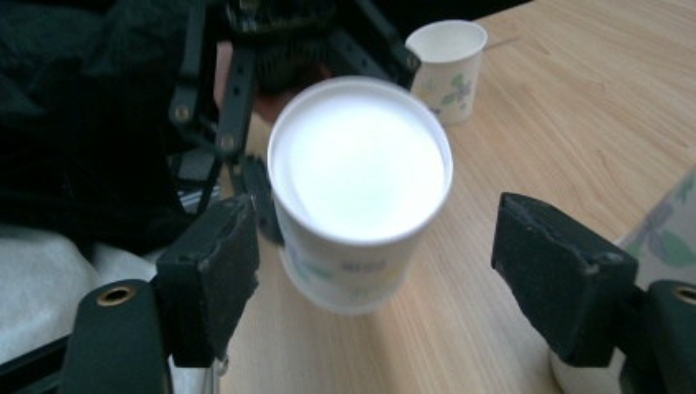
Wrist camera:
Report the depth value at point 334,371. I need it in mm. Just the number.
241

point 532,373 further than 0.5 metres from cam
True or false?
false

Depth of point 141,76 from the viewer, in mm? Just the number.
261

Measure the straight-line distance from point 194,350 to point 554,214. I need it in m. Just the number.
0.083

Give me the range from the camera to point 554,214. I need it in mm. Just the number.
83

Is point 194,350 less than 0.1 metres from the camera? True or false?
true

